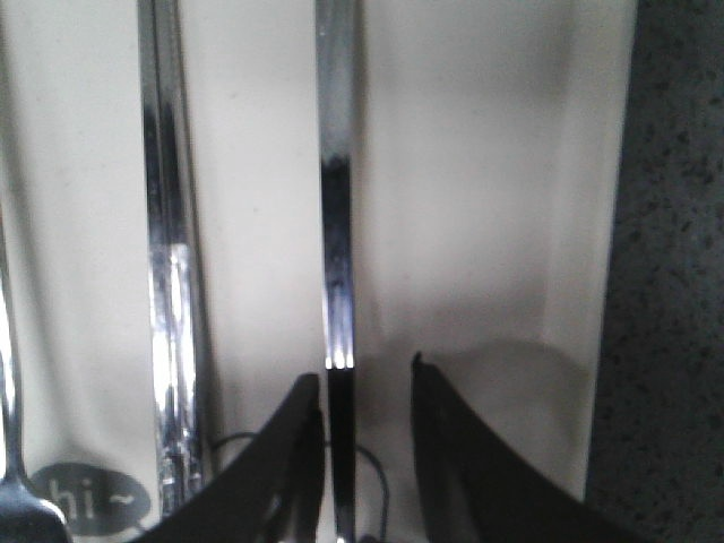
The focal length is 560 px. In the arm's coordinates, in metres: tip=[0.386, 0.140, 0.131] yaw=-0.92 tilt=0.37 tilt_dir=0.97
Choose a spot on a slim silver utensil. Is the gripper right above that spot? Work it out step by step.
Slim silver utensil: at (179, 350)
Spot straight below the gripper: (378, 396)
Error right in the image ≈ -0.047 m
Error up in the image ≈ 0.011 m
Image right, in the arm's axes = (cos(yaw), sin(yaw)) = (cos(-0.92), sin(-0.92)) = (0.606, -0.796)
Image up, in the arm's axes = (-sin(yaw), cos(yaw)) = (0.796, 0.606)
Move = error right × image right + error up × image up = -0.047 × (0.606, -0.796) + 0.011 × (0.796, 0.606) = (-0.020, 0.044) m
Goal = tip + move = (0.386, 0.140) + (-0.020, 0.044) = (0.366, 0.184) m
Distance to move = √((-0.020)² + 0.044²) = 0.048 m
Lined up (within 0.02 m)? 0.048 ≥ 0.02, so no
